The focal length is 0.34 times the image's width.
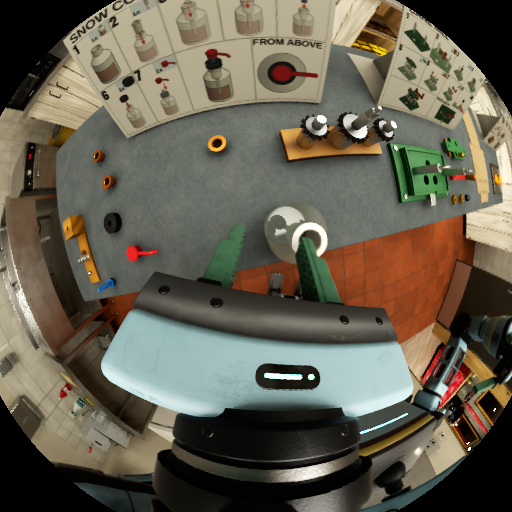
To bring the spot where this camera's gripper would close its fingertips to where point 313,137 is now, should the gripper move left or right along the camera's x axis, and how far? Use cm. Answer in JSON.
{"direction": "right", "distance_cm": 6.7}

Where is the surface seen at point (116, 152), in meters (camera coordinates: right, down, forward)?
(-0.325, -0.241, 0.267)

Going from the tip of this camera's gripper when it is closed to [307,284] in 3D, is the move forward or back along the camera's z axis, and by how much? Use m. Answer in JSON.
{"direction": "back", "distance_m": 0.040}

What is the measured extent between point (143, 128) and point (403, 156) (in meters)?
0.565

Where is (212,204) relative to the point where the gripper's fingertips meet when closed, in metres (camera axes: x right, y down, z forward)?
(-0.093, -0.081, 0.153)

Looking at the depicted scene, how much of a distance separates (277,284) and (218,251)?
115.3 centimetres

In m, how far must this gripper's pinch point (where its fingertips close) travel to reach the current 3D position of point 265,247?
0.174

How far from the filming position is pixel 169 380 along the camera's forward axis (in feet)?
0.109

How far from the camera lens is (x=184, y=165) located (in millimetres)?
284

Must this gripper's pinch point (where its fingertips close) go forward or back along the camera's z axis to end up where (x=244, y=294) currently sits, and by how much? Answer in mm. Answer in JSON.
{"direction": "back", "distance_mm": 86}

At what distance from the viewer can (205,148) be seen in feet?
0.907

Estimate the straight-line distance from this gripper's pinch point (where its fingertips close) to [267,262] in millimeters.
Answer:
183

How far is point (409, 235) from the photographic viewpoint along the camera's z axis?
1.163m

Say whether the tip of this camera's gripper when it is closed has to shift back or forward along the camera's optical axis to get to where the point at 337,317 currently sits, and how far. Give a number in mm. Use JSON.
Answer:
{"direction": "back", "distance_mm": 89}

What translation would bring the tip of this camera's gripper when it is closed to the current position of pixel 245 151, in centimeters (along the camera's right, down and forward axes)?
(-3.3, -17.6, 12.8)

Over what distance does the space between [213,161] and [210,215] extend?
102mm

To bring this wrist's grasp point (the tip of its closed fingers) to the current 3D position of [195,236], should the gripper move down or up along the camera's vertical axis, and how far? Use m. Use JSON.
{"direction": "up", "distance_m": 0.024}

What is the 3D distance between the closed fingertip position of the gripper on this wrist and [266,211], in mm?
170

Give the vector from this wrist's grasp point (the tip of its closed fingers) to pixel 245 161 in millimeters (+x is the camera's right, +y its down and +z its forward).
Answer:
(-32, -157, 133)

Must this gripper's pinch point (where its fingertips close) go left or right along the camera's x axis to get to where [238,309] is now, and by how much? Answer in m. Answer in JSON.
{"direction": "left", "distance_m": 0.020}
